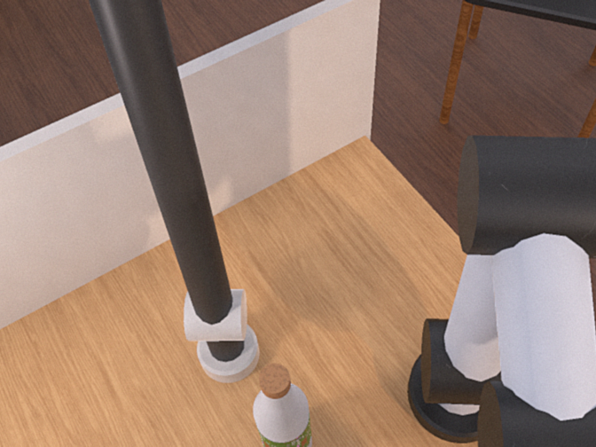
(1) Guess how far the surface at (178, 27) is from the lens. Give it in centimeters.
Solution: Looks like 222.7 centimeters.
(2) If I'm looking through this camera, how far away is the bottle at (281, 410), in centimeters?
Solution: Estimated at 68.1 centimeters.
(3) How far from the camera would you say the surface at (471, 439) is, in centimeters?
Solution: Estimated at 81.2 centimeters.
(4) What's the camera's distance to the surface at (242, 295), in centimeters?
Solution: Roughly 79.0 centimeters.
